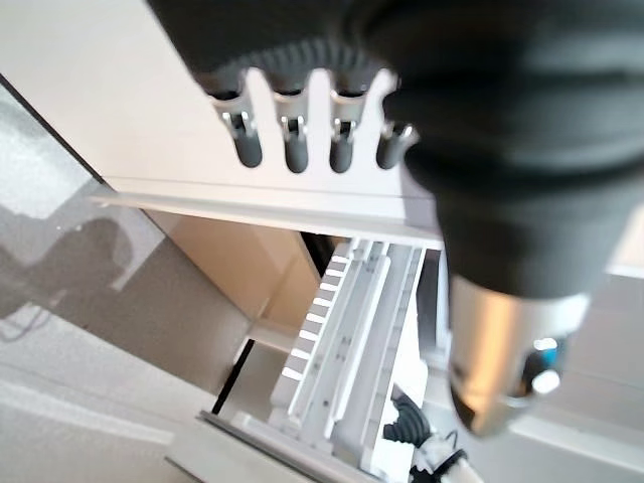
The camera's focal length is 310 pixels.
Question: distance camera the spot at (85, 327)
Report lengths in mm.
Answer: 798

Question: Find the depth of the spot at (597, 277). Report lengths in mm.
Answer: 61

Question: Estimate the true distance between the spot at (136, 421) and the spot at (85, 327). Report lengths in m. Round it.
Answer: 0.34

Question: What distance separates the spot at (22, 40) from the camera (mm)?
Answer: 468

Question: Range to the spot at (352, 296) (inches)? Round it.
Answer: 19

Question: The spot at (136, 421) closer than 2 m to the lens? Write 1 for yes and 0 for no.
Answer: 1

